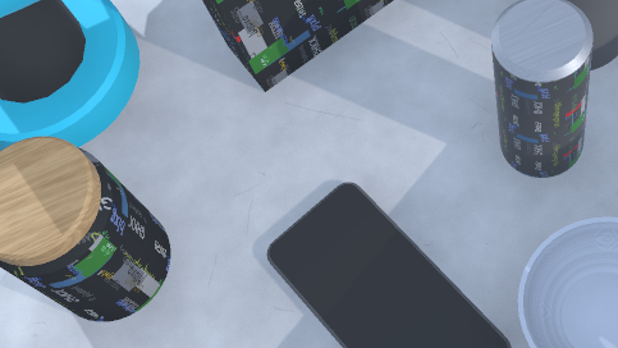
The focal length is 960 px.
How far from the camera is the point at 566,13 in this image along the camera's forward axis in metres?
0.494

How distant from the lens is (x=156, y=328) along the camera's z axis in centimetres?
61.8

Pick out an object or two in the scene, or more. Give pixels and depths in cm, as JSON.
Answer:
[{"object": "bowl", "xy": [613, 307], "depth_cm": 55.6}]

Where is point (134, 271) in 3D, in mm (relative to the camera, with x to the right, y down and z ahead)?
(-104, 58, 586)

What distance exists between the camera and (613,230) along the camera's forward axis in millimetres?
552

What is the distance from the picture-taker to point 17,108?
667mm

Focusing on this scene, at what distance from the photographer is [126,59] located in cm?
67.5

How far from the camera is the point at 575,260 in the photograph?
564 millimetres

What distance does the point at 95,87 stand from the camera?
2.167 ft

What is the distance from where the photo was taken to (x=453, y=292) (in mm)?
577
